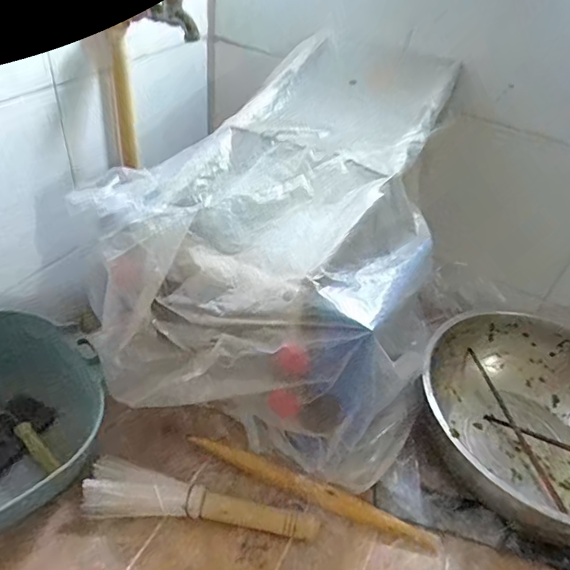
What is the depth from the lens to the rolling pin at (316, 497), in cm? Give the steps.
Edges: (187, 437), (440, 546)
Physical span across the view ≈ 32.1 cm
Span in pixels = √((440 - 187)² + (546 - 437)²) = 275 px
Focal length ≈ 490 px
Depth = focal length × physical span / span in pixels = 490 × 32.1 / 275 = 57.2 cm
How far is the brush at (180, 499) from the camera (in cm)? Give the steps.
Edges: (82, 497), (320, 522)
Physical span across the view ≈ 25.7 cm
Span in pixels = √((320 - 82)² + (522 - 497)²) = 239 px
Depth = focal length × physical span / span in pixels = 490 × 25.7 / 239 = 52.7 cm
